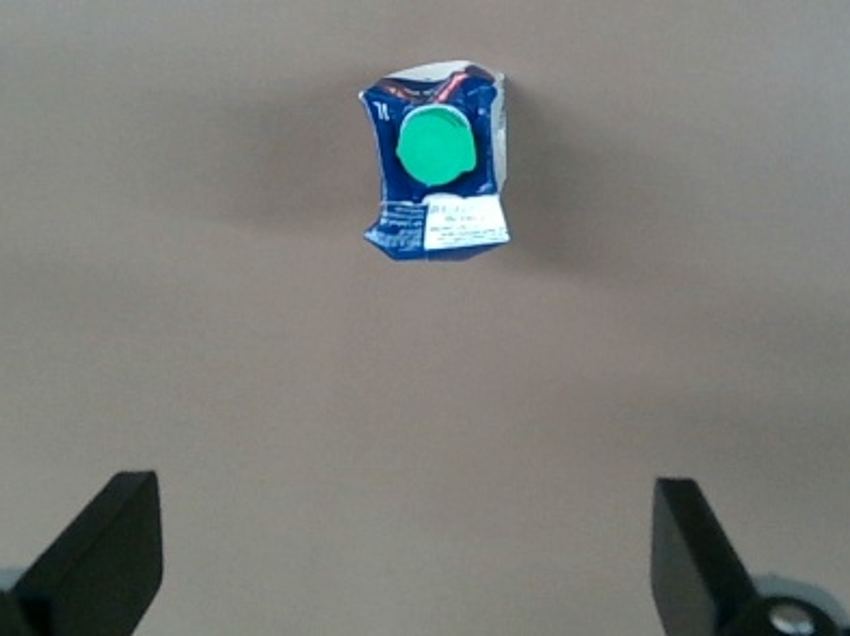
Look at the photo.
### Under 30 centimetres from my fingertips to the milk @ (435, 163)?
Yes

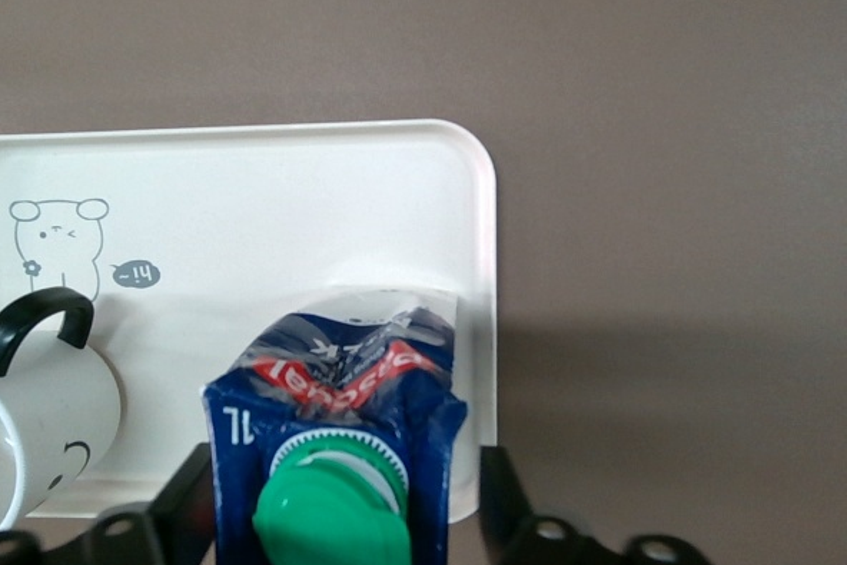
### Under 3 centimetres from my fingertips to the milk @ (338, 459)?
No

